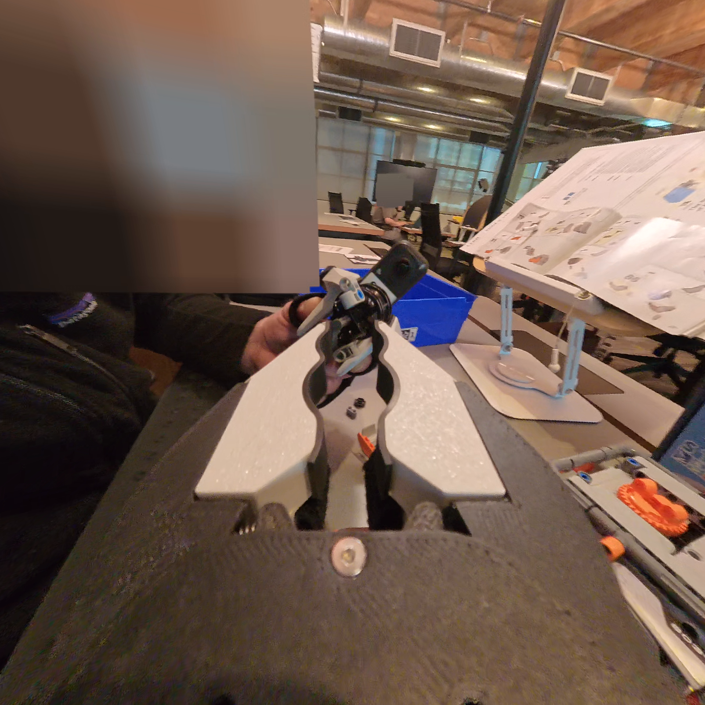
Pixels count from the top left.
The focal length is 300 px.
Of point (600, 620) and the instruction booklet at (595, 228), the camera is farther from the instruction booklet at (595, 228).
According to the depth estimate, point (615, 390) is 509mm from the camera.
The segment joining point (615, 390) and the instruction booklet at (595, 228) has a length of 286mm.
